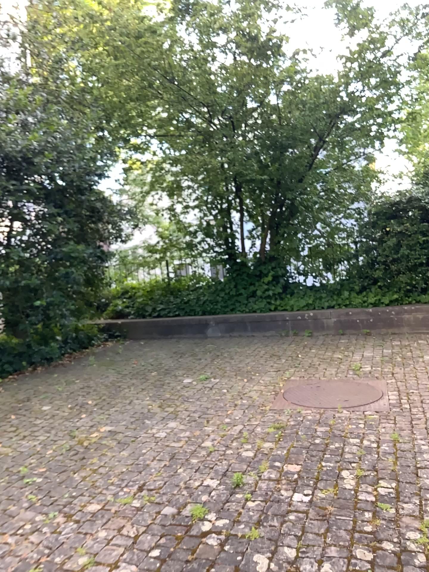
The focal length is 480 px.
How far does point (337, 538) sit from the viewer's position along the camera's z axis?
82.0 inches

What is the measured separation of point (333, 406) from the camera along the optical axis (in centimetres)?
376

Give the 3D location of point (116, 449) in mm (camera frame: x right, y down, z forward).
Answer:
(-655, 1140, 3230)

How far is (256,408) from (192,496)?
4.69 feet

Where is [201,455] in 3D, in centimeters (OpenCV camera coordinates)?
(-8, 111, 304)

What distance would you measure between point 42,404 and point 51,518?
2.08 meters

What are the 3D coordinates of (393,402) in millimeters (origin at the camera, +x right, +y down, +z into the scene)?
(1392, 949, 3719)

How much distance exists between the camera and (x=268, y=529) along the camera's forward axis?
2.17 meters

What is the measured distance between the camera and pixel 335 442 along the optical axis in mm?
3066

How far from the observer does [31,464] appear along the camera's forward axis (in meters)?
3.04

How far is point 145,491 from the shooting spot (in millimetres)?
2609

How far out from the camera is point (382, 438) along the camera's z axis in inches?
121

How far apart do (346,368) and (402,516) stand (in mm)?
2697

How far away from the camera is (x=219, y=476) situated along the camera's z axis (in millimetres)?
2736

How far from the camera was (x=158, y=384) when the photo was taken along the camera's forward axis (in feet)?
15.9
